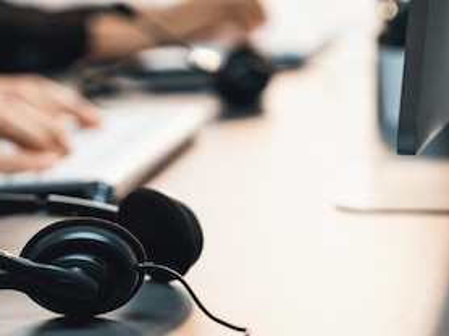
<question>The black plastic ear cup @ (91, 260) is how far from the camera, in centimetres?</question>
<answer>83.0</answer>
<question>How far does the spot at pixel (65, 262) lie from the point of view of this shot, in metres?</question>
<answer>0.832</answer>
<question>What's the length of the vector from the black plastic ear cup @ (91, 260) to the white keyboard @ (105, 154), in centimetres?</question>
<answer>33.0</answer>
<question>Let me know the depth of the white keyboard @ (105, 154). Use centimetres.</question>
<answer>115.4</answer>
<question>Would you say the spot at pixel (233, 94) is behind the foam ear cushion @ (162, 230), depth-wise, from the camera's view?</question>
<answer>Yes</answer>
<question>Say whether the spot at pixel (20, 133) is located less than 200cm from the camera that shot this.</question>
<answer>Yes</answer>
